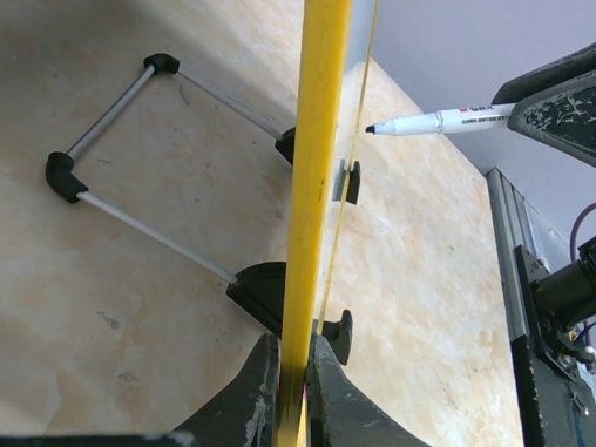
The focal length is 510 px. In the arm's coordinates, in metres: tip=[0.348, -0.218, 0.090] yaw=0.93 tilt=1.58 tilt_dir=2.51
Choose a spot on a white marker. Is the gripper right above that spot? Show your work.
White marker: at (465, 120)
Spot straight below the gripper: (172, 441)
Offset right in the picture ~ 0.057 m
Offset up in the picture ~ 0.113 m
Picture right, in the arm's axes = (cos(yaw), sin(yaw)) = (cos(0.93), sin(0.93)) = (0.598, 0.802)
Picture up, in the arm's axes = (-sin(yaw), cos(yaw)) = (-0.802, 0.598)
Move = offset right * picture right + offset up * picture up = 0.057 * (0.598, 0.802) + 0.113 * (-0.802, 0.598) = (-0.057, 0.113) m
New position = tip + move = (0.348, -0.218) + (-0.057, 0.113) = (0.291, -0.105) m
Length of the move = sqrt((-0.057)**2 + 0.113**2) = 0.127 m
Lined up (within 0.02 m)? 0.127 >= 0.02, so no
